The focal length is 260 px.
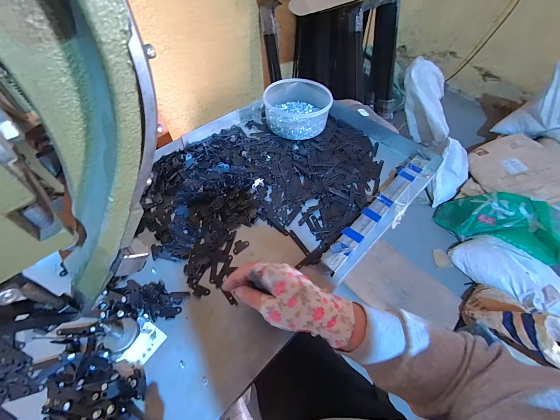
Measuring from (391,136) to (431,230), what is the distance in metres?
1.19

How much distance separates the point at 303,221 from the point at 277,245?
6.5cm

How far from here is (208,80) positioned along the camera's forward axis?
4.294ft

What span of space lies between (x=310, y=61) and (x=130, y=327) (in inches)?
65.60

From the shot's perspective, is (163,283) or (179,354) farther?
(163,283)

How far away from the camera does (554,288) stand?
47.38 inches

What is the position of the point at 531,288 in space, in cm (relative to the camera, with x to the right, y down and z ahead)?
(108.9, 34.1, 113.3)

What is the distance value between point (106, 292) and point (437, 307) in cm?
128.2

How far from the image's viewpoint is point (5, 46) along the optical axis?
0.12m

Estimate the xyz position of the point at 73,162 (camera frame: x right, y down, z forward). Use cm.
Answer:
(-12.8, -2.9, 16.3)

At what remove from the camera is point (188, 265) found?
1.308ft

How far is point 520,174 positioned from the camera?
58.04 inches

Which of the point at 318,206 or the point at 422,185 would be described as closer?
the point at 318,206

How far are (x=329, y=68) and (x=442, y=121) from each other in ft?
2.74

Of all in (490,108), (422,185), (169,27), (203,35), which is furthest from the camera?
(490,108)

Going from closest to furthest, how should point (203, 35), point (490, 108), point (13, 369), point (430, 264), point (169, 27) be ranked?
point (13, 369)
point (169, 27)
point (203, 35)
point (430, 264)
point (490, 108)

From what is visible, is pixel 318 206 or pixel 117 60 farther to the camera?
pixel 318 206

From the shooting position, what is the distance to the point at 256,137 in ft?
1.91

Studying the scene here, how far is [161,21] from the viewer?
99.7cm

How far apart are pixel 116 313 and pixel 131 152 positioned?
283 millimetres

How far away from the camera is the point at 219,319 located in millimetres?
359

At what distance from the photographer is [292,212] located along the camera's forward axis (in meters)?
0.47

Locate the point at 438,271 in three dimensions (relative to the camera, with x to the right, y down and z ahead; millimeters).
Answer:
(865, 334, 1434)
